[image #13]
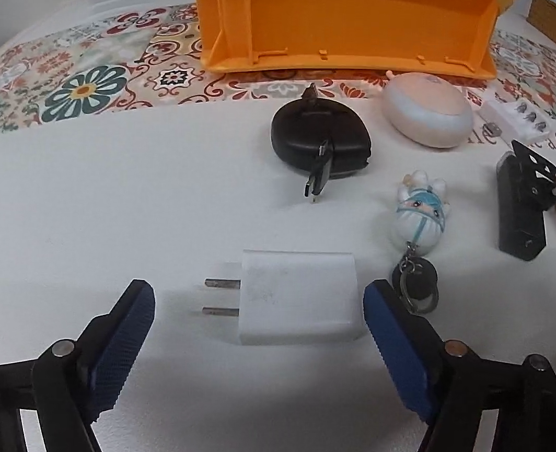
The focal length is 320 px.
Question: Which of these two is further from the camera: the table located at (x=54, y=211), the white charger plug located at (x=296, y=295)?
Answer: The table

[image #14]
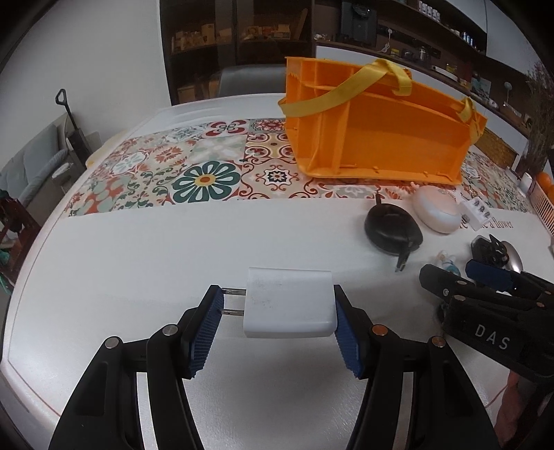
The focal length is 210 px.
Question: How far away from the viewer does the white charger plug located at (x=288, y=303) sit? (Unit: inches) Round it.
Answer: 4 inches

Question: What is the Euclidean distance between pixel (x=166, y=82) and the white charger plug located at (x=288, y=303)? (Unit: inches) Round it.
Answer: 54 inches

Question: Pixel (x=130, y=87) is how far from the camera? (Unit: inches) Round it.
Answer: 41 inches

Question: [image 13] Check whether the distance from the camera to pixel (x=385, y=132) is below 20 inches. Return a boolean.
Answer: True

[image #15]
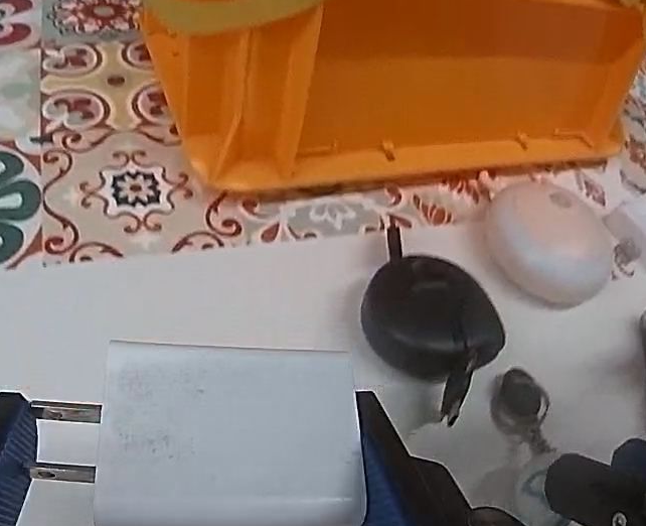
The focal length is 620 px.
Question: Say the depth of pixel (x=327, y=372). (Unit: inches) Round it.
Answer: 4 inches

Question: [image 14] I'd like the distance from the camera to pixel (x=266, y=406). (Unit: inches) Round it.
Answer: 4 inches

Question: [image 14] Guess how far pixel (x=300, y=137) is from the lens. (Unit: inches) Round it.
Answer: 9 inches

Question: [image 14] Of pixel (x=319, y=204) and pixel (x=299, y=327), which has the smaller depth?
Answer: Pixel (x=299, y=327)

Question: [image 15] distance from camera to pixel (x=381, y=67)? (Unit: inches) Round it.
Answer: 11 inches

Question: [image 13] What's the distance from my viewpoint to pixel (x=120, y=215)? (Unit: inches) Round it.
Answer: 6 inches

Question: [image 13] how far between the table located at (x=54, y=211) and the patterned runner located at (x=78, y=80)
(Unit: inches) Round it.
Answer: 7 inches

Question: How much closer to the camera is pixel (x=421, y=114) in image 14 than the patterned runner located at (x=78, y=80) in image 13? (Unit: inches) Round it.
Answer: 3 inches

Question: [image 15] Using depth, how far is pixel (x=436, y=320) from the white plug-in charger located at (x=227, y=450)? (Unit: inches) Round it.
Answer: 6 inches

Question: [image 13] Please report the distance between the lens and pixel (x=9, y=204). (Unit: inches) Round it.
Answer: 6 inches

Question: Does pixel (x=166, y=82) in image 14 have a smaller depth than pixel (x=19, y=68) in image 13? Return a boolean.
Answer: False

